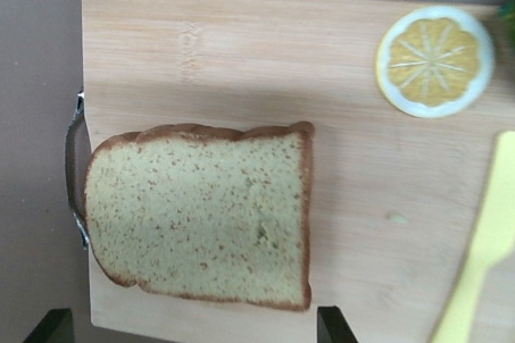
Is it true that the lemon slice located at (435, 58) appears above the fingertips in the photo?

yes

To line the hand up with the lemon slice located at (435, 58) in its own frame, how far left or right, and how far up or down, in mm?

right 124, then up 103

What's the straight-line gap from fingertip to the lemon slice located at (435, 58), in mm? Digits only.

180

